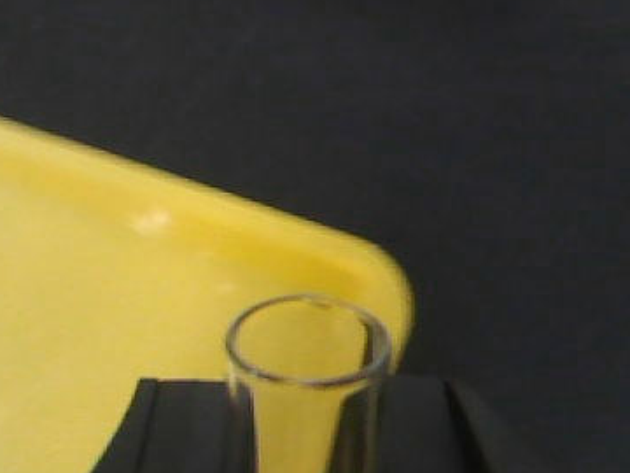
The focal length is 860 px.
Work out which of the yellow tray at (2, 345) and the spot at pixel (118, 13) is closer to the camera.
The yellow tray at (2, 345)
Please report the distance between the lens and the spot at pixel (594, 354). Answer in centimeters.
39.3 centimeters
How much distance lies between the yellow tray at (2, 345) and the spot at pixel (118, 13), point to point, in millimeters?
218 millimeters
